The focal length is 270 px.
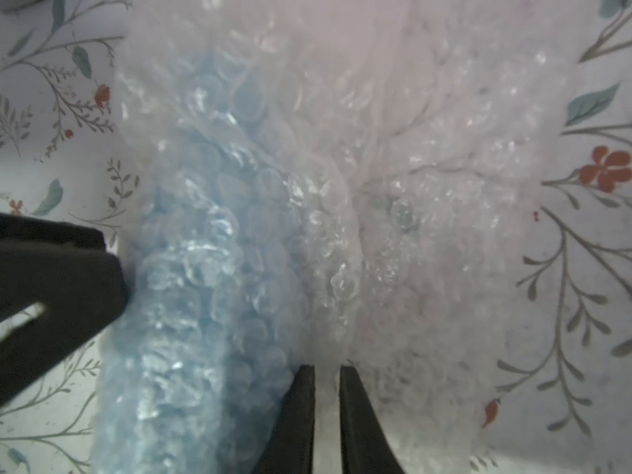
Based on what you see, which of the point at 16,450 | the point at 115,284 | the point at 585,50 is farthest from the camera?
the point at 16,450

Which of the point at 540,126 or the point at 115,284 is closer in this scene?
the point at 115,284

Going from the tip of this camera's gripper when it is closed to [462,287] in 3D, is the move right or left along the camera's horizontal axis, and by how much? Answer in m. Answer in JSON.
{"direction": "right", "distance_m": 0.053}

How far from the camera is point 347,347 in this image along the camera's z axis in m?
0.111

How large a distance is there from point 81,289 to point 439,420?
124 mm

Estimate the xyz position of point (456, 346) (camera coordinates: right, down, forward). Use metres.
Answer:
(0.056, 0.040, 0.102)

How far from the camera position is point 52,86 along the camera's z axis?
16.7 cm

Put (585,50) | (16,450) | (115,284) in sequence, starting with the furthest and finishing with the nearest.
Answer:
(16,450), (585,50), (115,284)

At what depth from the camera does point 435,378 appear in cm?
10.4

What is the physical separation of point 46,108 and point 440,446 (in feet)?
0.882

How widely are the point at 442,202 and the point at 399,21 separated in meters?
0.075

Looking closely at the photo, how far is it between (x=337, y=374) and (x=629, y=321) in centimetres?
10.5

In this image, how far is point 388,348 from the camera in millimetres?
109

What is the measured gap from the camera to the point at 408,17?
0.110 meters

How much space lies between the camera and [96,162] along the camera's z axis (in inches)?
6.10

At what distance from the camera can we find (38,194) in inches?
6.57

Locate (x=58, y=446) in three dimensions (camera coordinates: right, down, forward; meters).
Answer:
(-0.143, 0.109, 0.156)

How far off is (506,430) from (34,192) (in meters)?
0.268

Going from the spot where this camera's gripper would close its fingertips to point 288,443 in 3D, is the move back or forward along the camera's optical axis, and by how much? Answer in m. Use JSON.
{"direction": "back", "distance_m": 0.033}

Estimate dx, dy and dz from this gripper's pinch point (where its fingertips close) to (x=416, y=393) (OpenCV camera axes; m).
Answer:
(0.036, 0.010, 0.010)

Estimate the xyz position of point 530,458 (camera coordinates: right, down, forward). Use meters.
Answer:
(0.079, 0.076, 0.095)

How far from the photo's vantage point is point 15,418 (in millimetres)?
165

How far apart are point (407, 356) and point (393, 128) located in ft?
0.291

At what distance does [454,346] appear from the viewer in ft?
0.336

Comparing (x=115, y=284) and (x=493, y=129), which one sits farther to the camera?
(x=493, y=129)

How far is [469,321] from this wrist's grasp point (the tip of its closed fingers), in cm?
5.9

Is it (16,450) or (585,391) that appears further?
(16,450)
